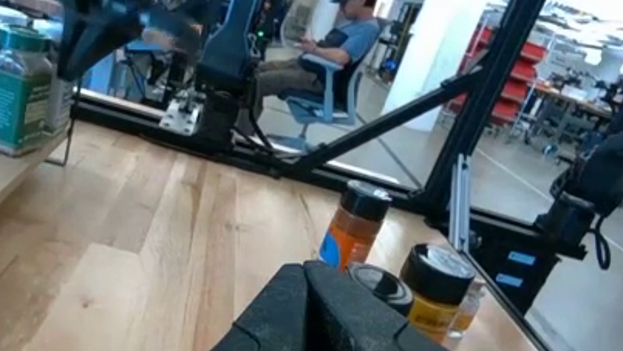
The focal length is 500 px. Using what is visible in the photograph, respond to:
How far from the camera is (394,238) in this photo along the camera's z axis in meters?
0.694

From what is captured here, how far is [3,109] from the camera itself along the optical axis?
401 millimetres

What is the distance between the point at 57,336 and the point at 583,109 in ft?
17.078

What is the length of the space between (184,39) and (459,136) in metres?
0.502

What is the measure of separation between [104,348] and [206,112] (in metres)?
0.467

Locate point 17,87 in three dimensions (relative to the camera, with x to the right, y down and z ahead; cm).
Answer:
(-24.6, -7.4, 39.5)

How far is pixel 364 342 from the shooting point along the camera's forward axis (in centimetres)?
6.8

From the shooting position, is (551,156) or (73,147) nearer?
(73,147)

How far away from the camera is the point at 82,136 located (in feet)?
2.116

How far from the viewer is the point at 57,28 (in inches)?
18.31

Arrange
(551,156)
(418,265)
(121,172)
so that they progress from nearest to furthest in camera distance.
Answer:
(418,265) < (121,172) < (551,156)

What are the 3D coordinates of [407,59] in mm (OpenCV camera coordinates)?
(793, -977, 4399)

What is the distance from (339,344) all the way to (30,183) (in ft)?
1.632

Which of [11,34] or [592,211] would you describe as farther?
[592,211]

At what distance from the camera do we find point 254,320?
0.242ft

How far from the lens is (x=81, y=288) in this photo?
359 millimetres

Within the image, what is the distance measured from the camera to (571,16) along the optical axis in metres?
4.632

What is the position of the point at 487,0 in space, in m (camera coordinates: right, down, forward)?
(1.382, -1.385, 4.211)

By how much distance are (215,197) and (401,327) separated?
549 mm

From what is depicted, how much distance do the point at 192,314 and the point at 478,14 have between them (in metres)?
4.341

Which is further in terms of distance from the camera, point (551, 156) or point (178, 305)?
point (551, 156)

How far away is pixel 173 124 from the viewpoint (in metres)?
0.746

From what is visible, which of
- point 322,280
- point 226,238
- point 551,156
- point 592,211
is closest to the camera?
point 322,280
